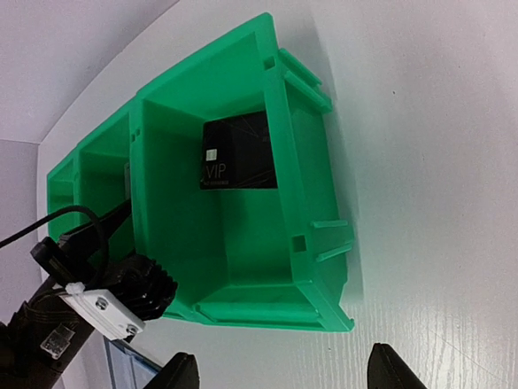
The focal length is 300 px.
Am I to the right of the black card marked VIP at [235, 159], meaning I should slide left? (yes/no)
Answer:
yes
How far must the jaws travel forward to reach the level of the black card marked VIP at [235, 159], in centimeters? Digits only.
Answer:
14.8
